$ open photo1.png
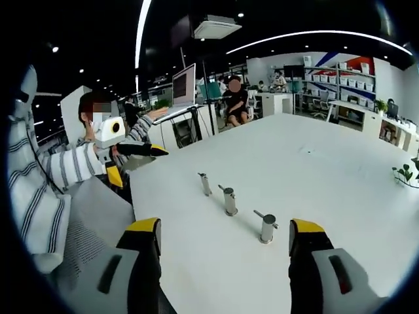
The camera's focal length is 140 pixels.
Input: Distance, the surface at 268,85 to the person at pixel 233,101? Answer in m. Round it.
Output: approximately 3.7 m
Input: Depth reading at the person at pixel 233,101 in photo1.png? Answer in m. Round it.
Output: approximately 2.2 m
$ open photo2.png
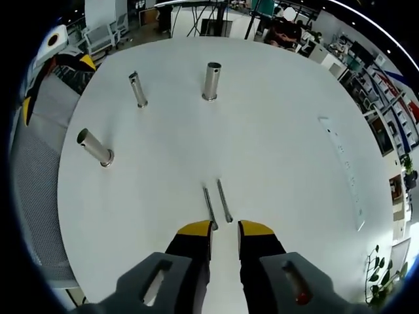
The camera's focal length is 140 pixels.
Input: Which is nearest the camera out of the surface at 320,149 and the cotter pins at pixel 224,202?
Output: the cotter pins at pixel 224,202
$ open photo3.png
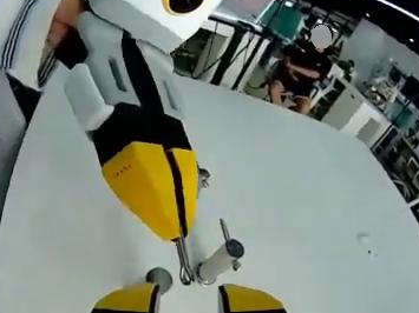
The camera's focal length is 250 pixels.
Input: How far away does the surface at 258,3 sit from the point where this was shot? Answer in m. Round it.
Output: approximately 0.6 m
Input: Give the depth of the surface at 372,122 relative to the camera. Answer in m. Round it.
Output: approximately 3.3 m
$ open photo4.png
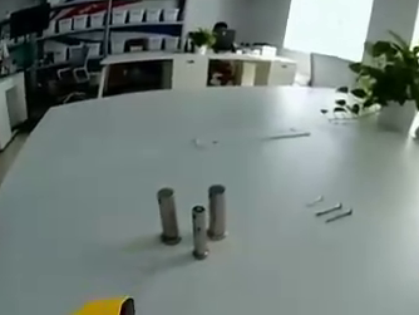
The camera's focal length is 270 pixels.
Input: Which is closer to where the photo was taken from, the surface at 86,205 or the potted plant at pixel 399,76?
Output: the surface at 86,205
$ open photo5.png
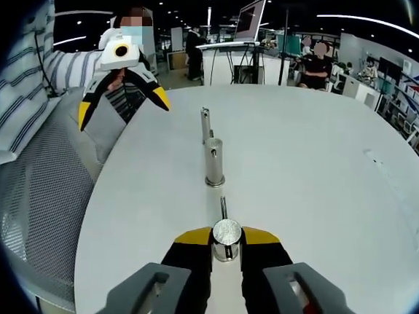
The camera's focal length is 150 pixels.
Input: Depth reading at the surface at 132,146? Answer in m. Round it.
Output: approximately 0.3 m
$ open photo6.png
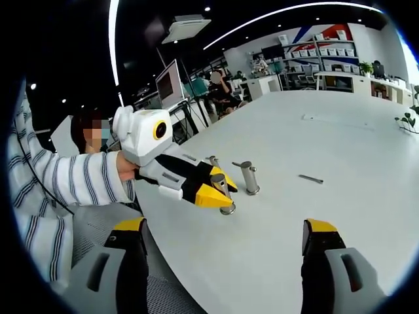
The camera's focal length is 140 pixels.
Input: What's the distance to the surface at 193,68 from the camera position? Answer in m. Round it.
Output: approximately 1.7 m
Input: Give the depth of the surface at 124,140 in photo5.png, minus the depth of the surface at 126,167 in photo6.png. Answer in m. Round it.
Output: 0.1 m
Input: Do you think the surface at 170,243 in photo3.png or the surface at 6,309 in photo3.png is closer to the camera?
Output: the surface at 6,309 in photo3.png
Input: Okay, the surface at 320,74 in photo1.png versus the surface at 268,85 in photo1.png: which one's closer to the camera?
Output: the surface at 320,74 in photo1.png
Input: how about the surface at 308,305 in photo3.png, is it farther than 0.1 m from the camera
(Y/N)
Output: Y
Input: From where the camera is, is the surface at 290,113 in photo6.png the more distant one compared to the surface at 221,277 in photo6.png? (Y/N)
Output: Y
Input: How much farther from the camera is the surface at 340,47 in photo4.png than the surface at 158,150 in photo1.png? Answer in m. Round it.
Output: 2.7 m
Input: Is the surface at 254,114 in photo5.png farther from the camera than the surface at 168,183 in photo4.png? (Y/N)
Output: N
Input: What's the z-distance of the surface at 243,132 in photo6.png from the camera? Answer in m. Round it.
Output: approximately 0.5 m
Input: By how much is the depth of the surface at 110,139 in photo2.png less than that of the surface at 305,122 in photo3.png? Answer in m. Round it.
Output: 0.6 m
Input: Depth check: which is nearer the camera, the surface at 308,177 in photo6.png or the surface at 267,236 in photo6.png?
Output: the surface at 267,236 in photo6.png
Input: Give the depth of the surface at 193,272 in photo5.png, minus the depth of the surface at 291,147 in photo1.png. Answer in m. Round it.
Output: -0.4 m
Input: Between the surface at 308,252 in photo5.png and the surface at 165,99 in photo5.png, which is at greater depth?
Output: the surface at 165,99 in photo5.png
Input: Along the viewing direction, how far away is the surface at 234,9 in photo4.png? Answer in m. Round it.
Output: approximately 5.0 m
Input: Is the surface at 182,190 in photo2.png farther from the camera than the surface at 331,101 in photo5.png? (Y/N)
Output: N
